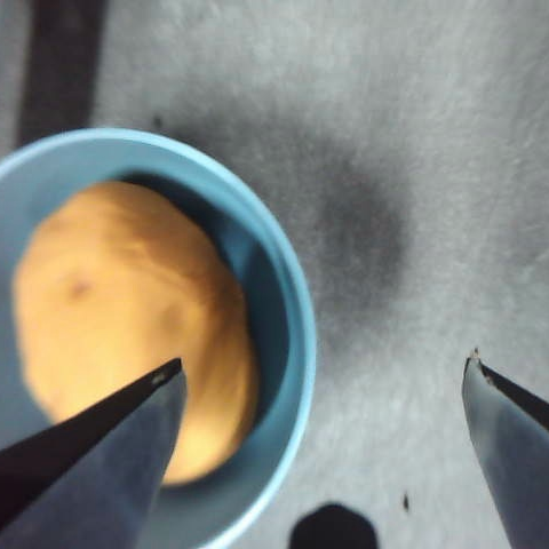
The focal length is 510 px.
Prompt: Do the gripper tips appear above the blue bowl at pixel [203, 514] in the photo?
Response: yes

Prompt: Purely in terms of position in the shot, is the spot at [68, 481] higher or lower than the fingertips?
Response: lower

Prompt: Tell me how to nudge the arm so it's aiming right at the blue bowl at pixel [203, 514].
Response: left: 4 cm, then down: 5 cm

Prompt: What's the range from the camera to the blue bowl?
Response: 15 cm

